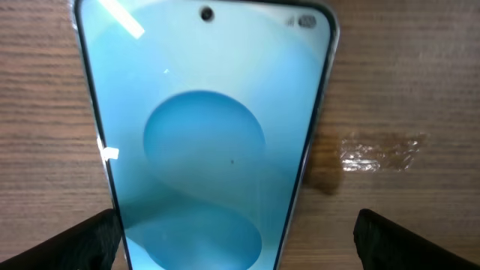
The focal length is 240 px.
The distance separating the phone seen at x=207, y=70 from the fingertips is 58 mm.
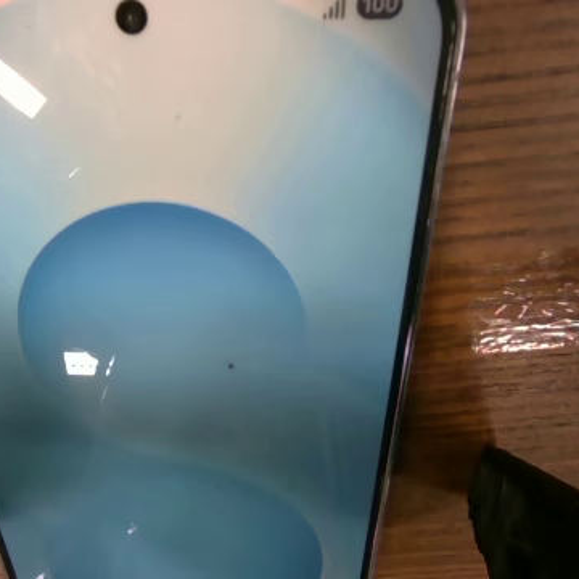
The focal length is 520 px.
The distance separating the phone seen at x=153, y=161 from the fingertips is 58 mm.
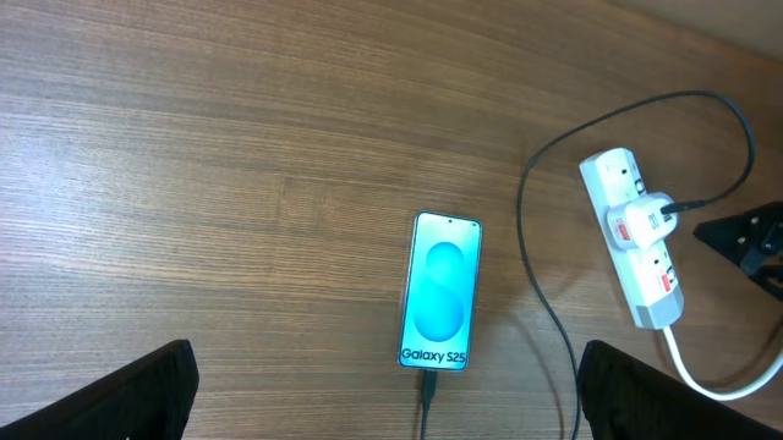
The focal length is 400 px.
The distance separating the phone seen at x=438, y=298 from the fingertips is 290 mm.
